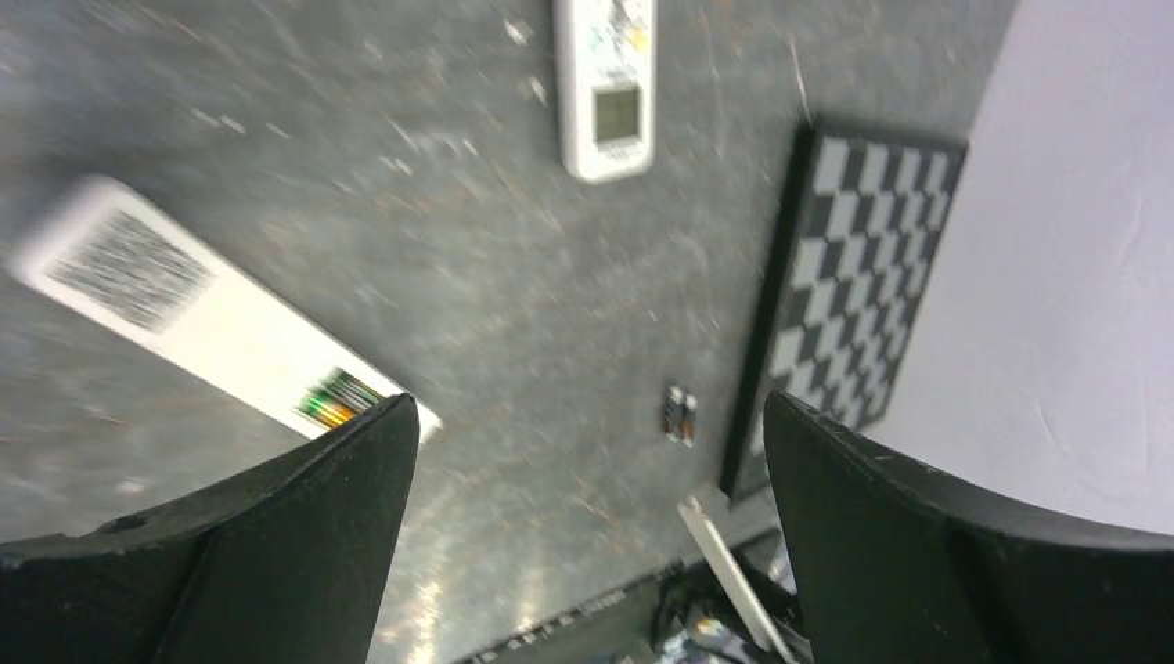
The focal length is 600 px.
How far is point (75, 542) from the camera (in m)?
0.065
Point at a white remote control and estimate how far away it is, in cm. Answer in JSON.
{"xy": [609, 79], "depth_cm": 26.4}
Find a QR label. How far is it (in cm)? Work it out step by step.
Location: (128, 269)
Endpoints: (106, 307), (158, 235)
Size in the image = √((158 - 106)² + (307 - 235)²) = 89 px
True size ≈ 2.5 cm
Depth = focal length · true size / size in the image = 600 · 2.5 / 89 = 16.9 cm
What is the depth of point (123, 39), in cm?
16.9
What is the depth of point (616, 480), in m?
0.413
